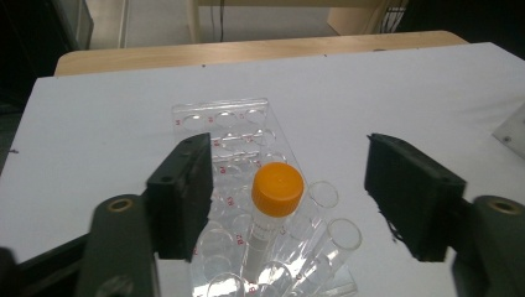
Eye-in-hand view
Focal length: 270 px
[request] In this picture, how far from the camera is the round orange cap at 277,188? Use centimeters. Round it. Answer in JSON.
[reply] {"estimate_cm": 11}
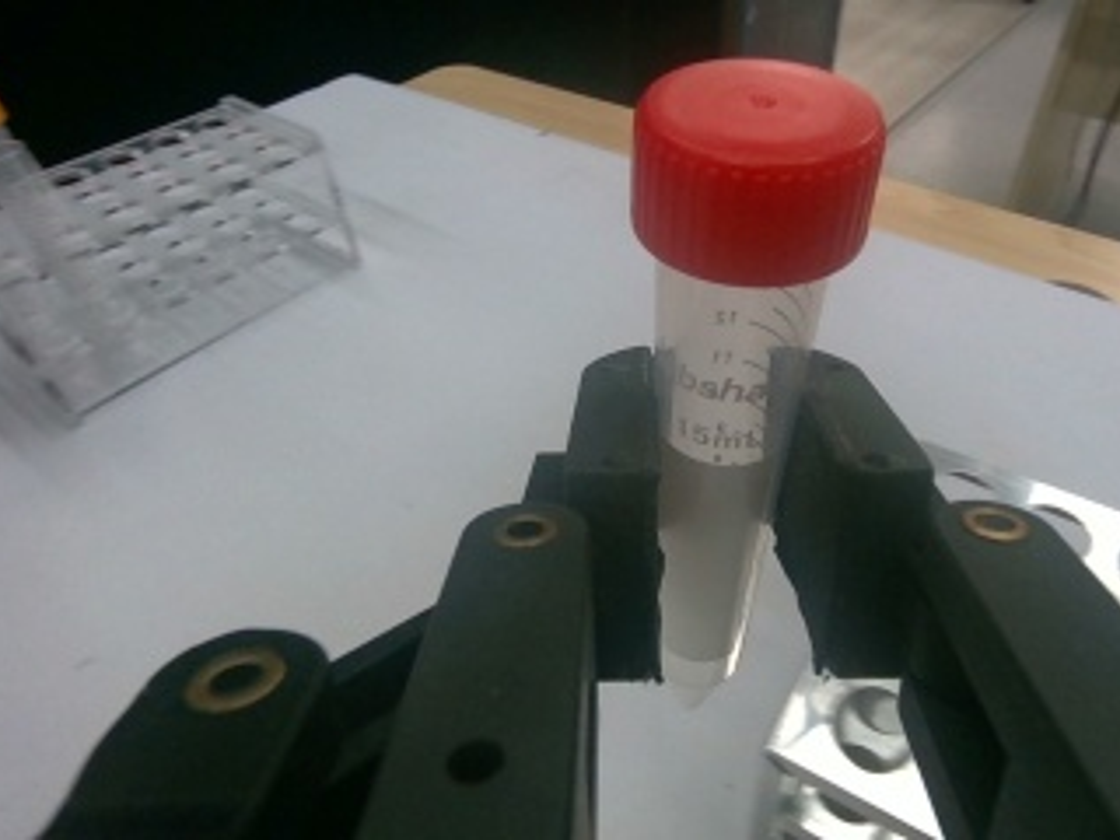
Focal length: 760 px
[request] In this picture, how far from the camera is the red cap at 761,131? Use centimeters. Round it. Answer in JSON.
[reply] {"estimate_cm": 6}
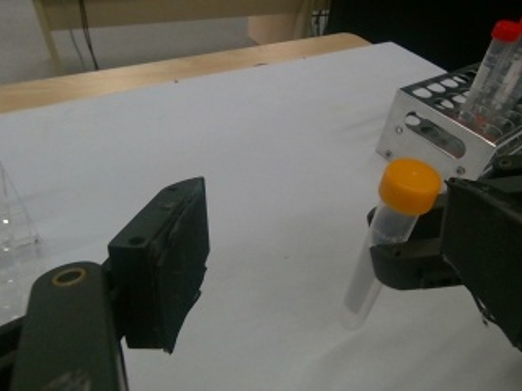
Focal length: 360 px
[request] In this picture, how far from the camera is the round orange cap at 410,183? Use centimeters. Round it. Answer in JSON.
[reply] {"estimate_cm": 13}
